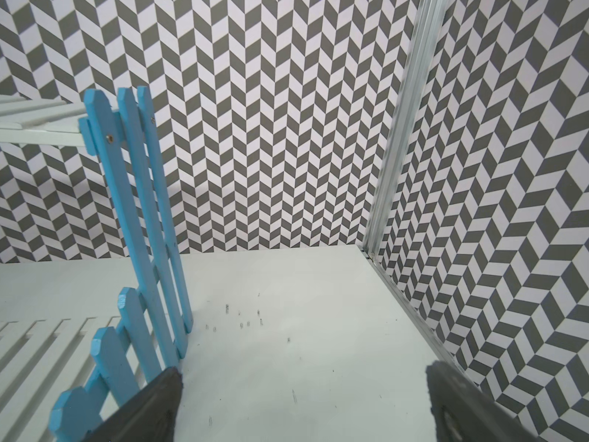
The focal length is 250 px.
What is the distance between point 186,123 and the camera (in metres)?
0.417

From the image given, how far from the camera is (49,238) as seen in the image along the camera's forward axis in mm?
441

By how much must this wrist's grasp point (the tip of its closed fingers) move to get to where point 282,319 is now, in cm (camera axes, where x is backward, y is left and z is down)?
(-30.5, 2.2, 9.7)

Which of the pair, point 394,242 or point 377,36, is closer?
point 377,36

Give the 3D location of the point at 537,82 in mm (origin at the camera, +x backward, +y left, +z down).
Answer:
(-292, -273, -146)

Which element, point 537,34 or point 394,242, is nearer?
point 537,34

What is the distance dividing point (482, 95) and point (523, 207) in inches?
5.96

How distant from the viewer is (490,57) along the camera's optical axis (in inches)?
13.31

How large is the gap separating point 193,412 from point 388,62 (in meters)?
0.578

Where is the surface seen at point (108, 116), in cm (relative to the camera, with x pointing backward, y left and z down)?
(-15.5, 11.8, -6.1)

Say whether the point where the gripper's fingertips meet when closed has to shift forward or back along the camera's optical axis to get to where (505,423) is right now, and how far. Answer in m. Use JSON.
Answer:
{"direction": "back", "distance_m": 0.031}

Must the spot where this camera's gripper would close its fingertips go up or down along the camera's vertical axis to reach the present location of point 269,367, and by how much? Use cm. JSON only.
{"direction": "down", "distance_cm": 13.1}

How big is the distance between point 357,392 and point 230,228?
355mm

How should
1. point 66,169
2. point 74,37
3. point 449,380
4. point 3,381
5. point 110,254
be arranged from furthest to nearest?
point 110,254
point 66,169
point 74,37
point 3,381
point 449,380

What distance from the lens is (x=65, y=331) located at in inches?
12.64

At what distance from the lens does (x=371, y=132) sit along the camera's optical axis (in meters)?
0.511

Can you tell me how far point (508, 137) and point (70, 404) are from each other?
0.468 meters

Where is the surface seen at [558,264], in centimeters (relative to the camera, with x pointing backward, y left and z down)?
(-27.8, -29.0, 4.4)

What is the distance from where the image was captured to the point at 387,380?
337 millimetres

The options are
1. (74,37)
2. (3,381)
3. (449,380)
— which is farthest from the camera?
(74,37)

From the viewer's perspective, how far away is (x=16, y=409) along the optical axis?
9.39 inches

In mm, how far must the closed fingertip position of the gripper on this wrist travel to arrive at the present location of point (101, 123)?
172

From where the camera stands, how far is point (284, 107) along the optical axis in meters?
0.446

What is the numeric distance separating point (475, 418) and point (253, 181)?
18.11 inches

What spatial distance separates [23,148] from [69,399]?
447mm

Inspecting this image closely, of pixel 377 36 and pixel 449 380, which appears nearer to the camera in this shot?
pixel 449 380

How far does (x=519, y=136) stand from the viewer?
0.310 metres
